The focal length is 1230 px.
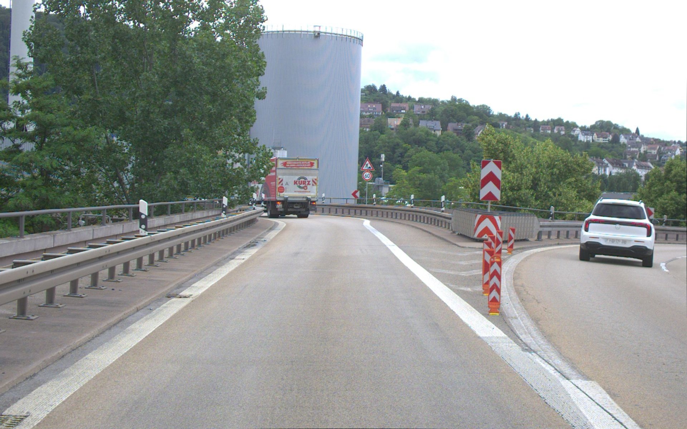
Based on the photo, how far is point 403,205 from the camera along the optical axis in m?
71.1

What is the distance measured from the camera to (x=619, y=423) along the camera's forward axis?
8215 mm

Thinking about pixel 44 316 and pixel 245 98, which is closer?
pixel 44 316

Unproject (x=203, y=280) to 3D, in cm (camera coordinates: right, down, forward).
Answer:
(-228, 116, 2032)

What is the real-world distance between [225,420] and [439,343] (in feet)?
15.4

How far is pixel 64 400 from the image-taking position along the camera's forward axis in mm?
8692

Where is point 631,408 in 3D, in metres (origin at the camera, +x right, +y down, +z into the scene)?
(2.10, 1.43, 8.89)

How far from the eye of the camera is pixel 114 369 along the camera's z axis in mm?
10251

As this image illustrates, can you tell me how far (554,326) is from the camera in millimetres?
14418

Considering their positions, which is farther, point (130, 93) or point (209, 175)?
point (130, 93)

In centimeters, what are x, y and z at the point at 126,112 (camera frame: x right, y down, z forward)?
(-802, -363, 4581)

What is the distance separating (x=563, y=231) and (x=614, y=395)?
133 feet

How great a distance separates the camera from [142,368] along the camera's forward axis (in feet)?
33.7

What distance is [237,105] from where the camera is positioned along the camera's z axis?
4562 centimetres

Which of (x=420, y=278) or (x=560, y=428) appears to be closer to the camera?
(x=560, y=428)

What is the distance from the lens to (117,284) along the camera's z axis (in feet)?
57.8

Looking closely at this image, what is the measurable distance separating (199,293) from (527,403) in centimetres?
968

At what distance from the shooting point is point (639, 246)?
1185 inches

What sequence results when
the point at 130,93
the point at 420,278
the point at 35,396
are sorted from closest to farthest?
1. the point at 35,396
2. the point at 420,278
3. the point at 130,93

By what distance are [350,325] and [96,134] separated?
3085cm

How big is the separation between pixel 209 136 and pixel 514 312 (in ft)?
112

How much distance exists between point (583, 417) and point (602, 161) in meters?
56.6

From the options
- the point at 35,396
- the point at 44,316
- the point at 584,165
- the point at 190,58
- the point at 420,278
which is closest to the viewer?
the point at 35,396
